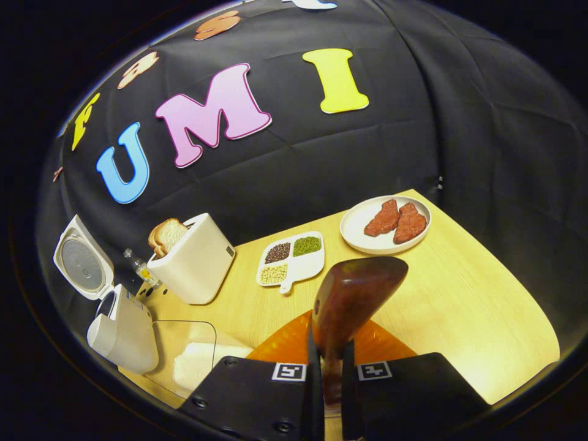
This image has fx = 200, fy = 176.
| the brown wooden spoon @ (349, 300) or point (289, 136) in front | The brown wooden spoon @ (349, 300). |
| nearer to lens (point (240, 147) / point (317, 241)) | Point (317, 241). |
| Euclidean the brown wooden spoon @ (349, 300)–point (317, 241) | 37 centimetres. |
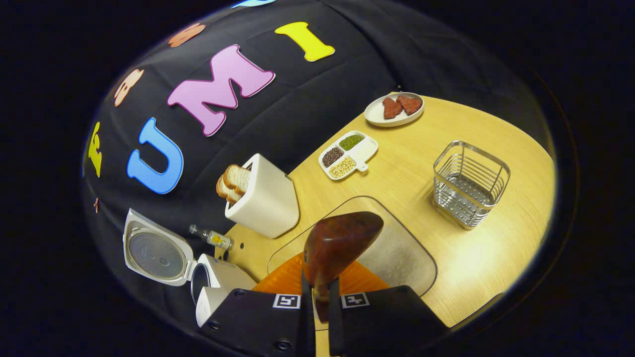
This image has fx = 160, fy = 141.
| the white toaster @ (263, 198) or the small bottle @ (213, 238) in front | The white toaster. |
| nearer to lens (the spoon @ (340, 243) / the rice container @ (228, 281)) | The spoon. |
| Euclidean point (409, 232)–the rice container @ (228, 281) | 35 centimetres. |
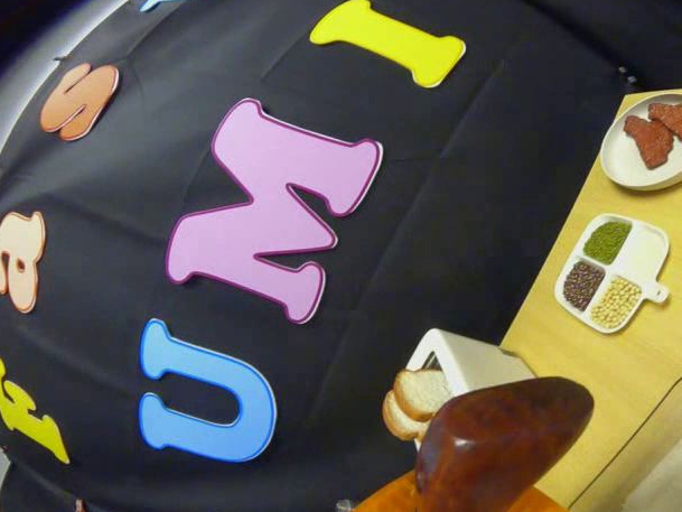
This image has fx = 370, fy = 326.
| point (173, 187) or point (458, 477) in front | Point (458, 477). |
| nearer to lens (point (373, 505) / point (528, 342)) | Point (373, 505). |
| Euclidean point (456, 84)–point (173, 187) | 55 centimetres. |
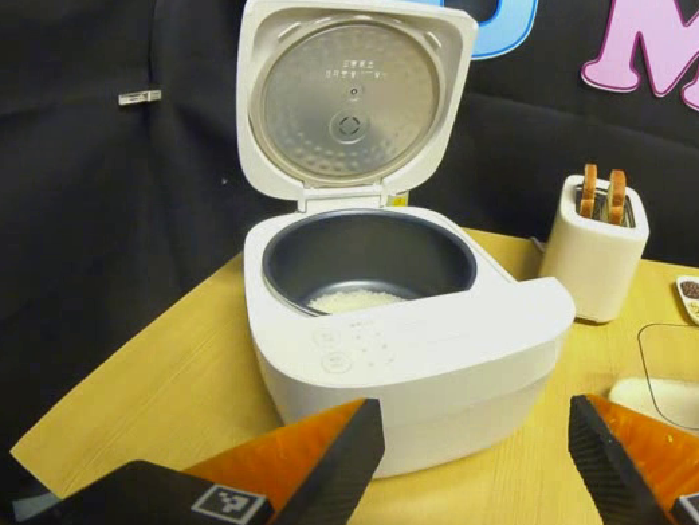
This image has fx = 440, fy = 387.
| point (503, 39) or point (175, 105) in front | Point (503, 39). |
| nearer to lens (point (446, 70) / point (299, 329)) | Point (299, 329). |
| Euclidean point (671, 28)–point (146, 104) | 107 centimetres. |
